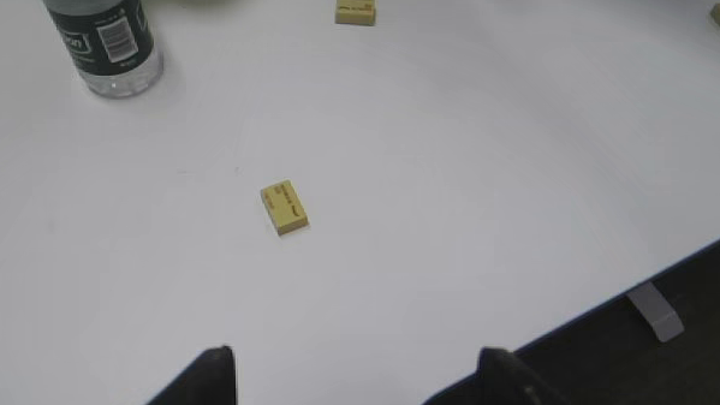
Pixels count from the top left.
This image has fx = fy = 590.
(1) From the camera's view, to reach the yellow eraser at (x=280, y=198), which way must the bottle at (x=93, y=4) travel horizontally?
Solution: right
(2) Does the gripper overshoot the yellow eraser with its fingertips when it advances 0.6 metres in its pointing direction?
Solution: yep
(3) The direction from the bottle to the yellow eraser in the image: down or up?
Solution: down
